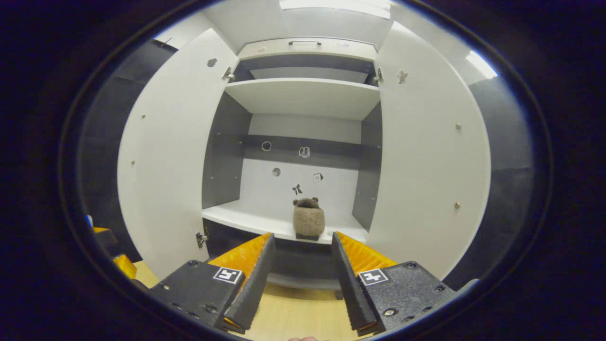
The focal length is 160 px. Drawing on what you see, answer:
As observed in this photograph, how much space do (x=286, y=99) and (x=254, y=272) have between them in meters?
0.528

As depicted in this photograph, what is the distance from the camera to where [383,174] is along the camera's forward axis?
31.4cm

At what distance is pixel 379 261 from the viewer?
3.19 inches

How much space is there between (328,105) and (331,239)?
1.544 ft

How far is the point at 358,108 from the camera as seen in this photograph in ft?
1.503

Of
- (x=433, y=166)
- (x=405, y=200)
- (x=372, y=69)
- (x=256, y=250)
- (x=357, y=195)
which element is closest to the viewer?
(x=256, y=250)

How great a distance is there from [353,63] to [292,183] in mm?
576

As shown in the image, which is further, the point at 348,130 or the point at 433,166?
the point at 348,130

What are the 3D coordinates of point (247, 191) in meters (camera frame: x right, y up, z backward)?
(-0.242, -0.083, -0.626)

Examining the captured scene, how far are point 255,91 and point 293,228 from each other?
0.478 m

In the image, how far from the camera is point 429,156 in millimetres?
162

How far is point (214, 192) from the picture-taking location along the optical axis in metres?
0.434

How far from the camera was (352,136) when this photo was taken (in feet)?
1.886

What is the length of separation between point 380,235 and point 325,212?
329 millimetres

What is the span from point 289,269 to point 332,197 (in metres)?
0.348

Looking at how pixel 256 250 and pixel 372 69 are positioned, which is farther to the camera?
pixel 372 69

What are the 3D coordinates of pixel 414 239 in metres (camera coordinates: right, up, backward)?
(0.169, -0.113, -0.164)

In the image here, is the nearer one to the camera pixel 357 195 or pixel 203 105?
pixel 203 105

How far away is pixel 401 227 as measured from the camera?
20.9 cm

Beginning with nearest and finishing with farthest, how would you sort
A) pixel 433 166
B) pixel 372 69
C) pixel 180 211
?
pixel 433 166 < pixel 180 211 < pixel 372 69

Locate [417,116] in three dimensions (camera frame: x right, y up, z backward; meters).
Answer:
(0.191, 0.109, -0.181)

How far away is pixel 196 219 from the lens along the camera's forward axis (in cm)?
33.3

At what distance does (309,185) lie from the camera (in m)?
0.602
